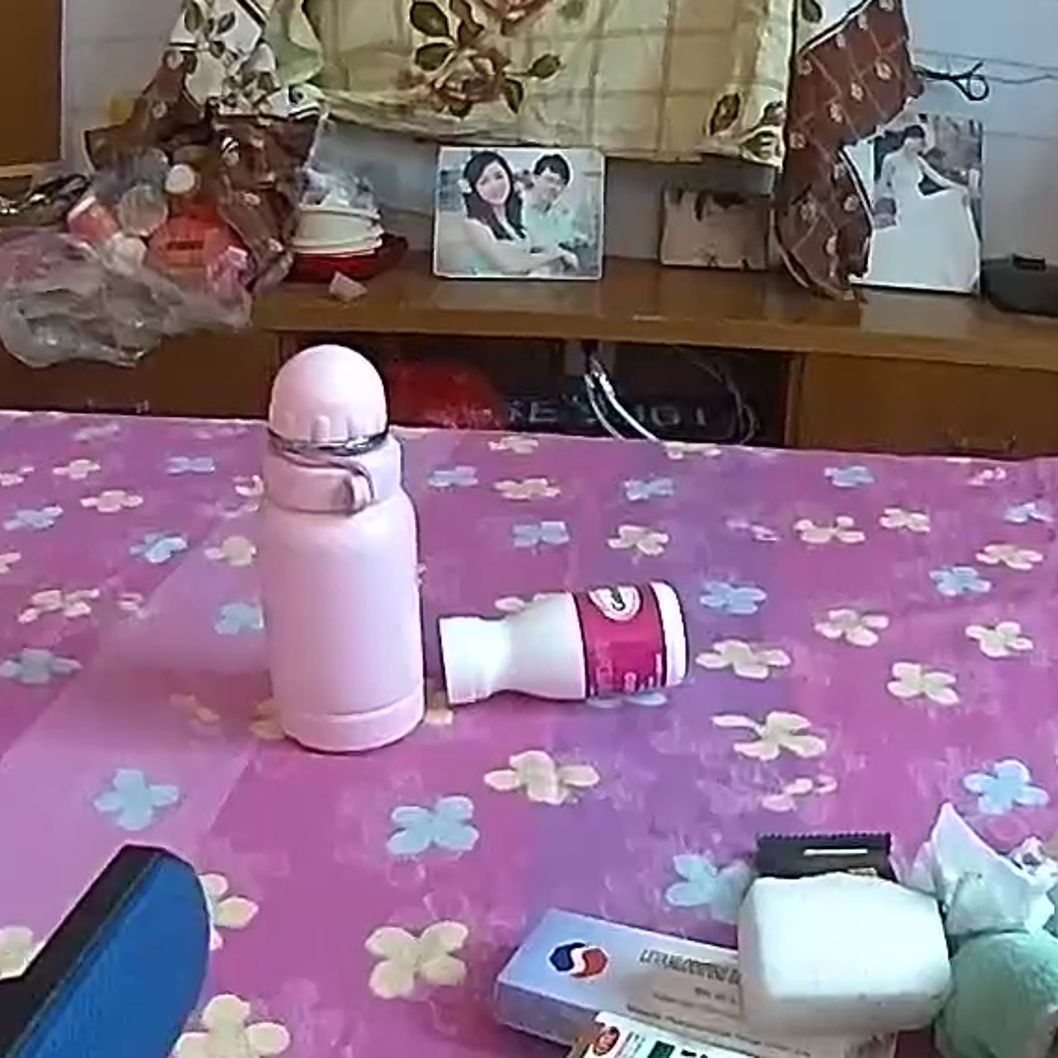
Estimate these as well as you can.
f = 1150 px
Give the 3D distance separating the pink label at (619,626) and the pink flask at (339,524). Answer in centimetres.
13.6 centimetres
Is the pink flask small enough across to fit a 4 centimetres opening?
No
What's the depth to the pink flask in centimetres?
43.6 centimetres
